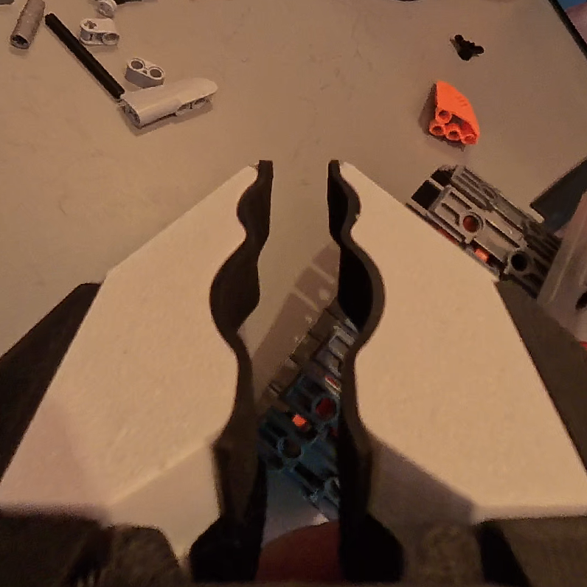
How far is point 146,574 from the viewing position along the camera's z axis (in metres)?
0.06

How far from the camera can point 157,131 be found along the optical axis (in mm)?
229

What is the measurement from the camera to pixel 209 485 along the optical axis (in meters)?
0.07

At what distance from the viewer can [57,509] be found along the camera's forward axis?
6.6 cm

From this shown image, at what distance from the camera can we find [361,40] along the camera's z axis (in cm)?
29.4

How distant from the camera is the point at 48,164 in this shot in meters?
0.21
